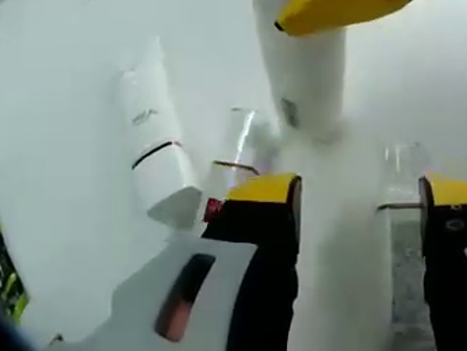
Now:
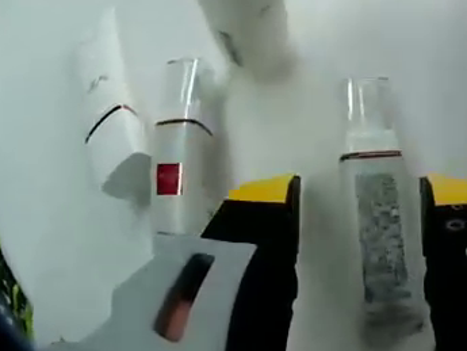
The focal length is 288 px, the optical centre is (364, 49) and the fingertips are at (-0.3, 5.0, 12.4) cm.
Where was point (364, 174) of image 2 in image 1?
[399, 222]
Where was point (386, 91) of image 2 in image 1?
[418, 154]
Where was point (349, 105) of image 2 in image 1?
[387, 164]
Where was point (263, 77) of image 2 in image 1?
[318, 144]
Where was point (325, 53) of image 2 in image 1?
[372, 121]
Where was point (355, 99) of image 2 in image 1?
[392, 160]
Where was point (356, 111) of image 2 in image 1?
[393, 170]
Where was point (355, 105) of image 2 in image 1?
[391, 164]
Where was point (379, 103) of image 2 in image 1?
[412, 163]
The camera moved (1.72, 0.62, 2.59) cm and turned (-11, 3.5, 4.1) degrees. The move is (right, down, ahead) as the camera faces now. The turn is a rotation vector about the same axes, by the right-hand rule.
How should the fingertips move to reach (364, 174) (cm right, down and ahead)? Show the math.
Match in image 1: (399, 222)
Lens distortion: too large to triangulate
Depth ≈ 10.8 cm
Right of the camera ≈ 0.0 cm
Down from the camera ≈ 5.0 cm
Offset = (right, down, depth) - fingertips = (0.0, 5.0, 10.8) - (-0.3, 5.0, 12.4) = (0.3, 0.0, -1.6) cm
Is that point where the fingertips would close? yes
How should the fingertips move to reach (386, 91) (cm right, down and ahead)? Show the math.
Match in image 1: (418, 154)
Lens distortion: too large to triangulate
Depth ≈ 16.4 cm
Right of the camera = (x - centre x) * depth / focal length = (386 - 364) * 16.4 / 288 = 1.3 cm
Down from the camera = (y - centre y) * depth / focal length = (91 - 49) * 16.4 / 288 = 2.4 cm
Offset = (right, down, depth) - fingertips = (1.3, 2.4, 16.4) - (-0.3, 5.0, 12.4) = (1.6, -2.6, 4.0) cm
Is that point where the fingertips would close? no
